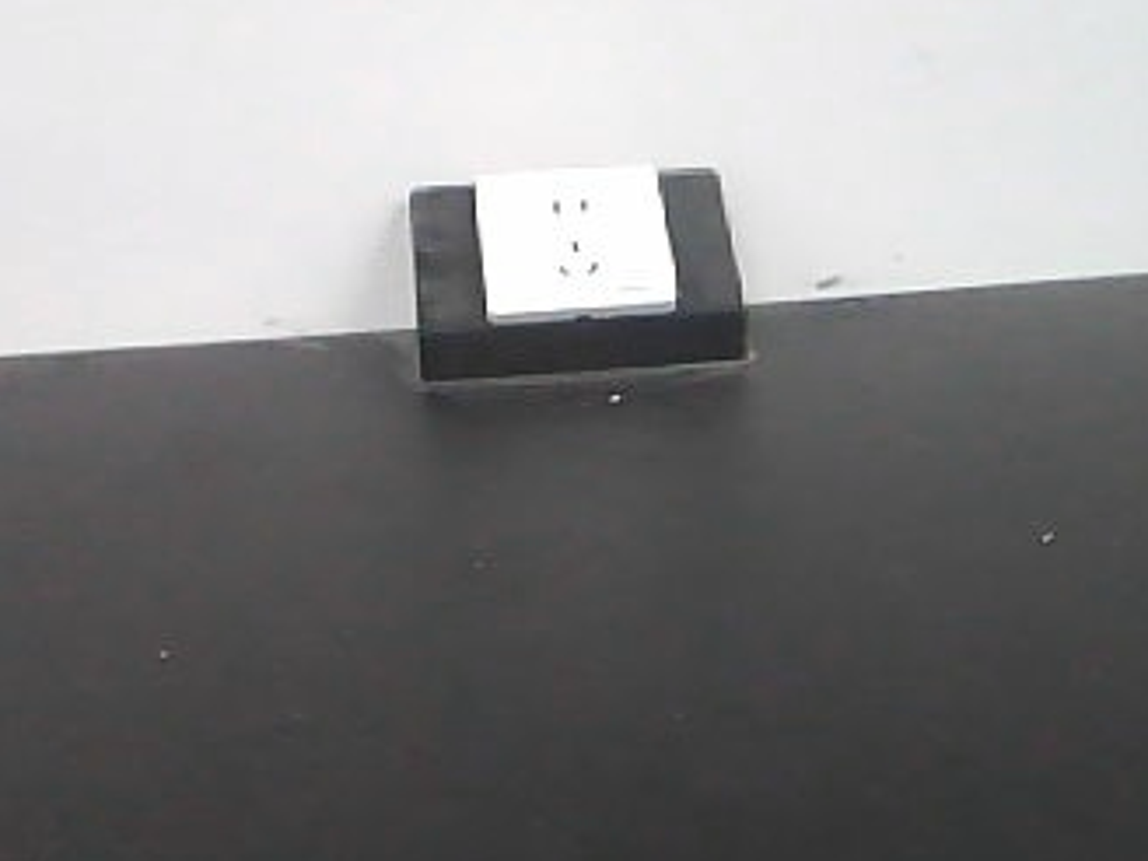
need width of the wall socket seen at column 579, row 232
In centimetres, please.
~8.5 centimetres
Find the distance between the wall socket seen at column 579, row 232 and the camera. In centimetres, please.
~77.6 centimetres
